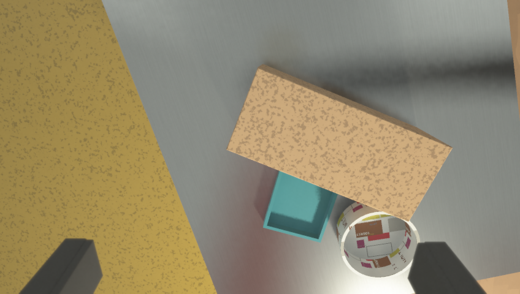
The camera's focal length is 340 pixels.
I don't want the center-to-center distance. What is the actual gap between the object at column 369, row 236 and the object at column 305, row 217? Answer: 16 millimetres
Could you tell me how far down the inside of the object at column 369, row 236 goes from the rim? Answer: 37 millimetres
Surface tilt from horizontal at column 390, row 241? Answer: 0°
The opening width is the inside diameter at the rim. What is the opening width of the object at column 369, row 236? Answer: 88 millimetres
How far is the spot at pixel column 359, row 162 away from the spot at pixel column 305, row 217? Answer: 144 millimetres
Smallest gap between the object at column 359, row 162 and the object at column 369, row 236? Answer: 14 millimetres
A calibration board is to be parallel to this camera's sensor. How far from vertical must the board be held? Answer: 74°
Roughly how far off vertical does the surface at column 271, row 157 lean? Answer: 90°
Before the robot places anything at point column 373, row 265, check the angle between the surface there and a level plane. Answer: 89°
